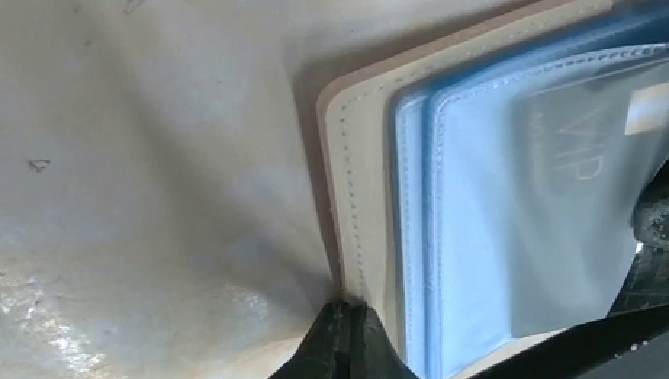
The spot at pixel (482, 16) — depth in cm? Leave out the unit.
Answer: 11.0
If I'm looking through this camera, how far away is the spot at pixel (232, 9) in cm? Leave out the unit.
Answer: 9.3
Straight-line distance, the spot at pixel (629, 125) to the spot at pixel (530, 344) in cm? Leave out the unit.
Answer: 11.7
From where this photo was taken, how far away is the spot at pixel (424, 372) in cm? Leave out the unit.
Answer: 16.6
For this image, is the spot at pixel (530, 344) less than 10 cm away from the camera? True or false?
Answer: False.
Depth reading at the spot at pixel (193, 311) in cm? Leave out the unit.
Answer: 12.9
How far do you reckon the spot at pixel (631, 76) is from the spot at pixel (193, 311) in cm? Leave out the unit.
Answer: 9.9
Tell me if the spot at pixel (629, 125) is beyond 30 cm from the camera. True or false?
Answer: False.
